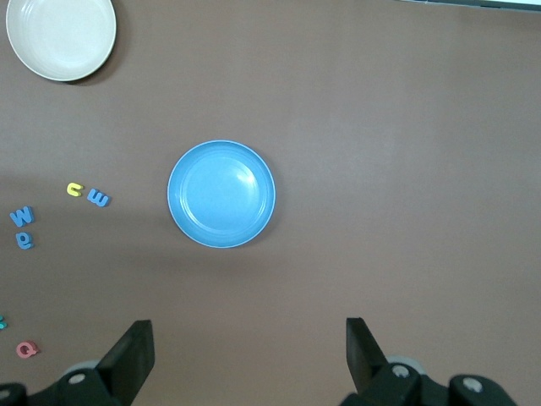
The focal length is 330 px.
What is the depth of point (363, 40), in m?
0.60
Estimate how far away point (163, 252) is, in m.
0.63
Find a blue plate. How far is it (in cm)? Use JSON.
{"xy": [221, 194], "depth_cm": 61.8}
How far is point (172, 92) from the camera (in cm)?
61.2
